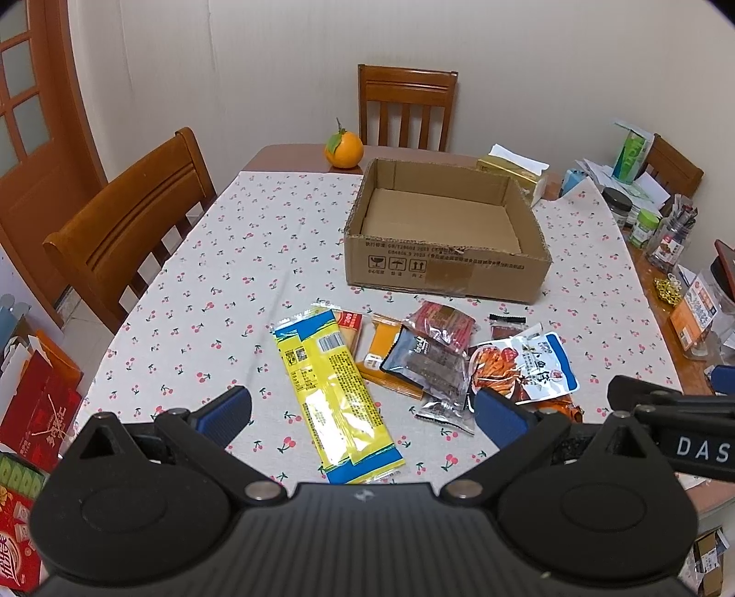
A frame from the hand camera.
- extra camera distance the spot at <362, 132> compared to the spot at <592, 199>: 70.3 cm.
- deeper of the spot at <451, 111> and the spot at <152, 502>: The spot at <451, 111>.
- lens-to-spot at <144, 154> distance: 146.8 cm.
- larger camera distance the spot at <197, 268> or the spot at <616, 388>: The spot at <197, 268>.
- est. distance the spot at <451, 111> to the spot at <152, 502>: 150.6 cm.
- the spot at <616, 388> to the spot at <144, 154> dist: 209.5 cm.
